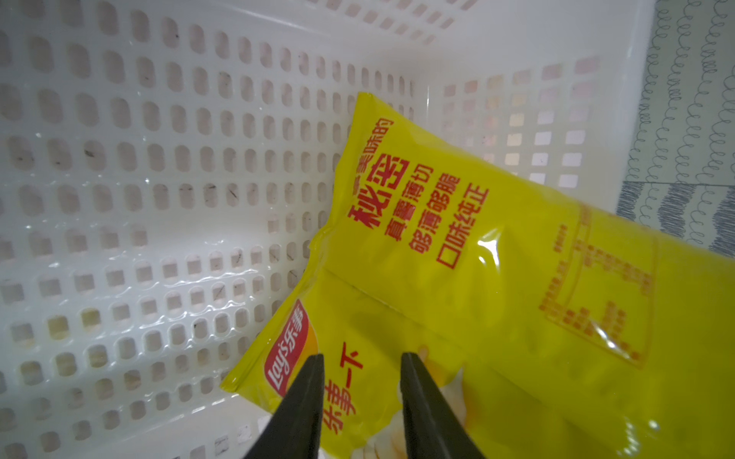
From the lens, the point at (543, 52) is about 12.7 cm away.
For the point at (522, 57) versus the point at (465, 72), closer to the camera is the point at (522, 57).
Given the point at (98, 293) and the point at (565, 135), the farther one from the lens is the point at (565, 135).
In terms of distance to the camera, between the point at (244, 94) and the point at (278, 254) the larger belongs to the point at (278, 254).
Going straight from the point at (278, 254) to the point at (465, 72) covers 14.7 cm.
The distance of the point at (543, 52) from the point at (565, 135) is about 4.1 cm.
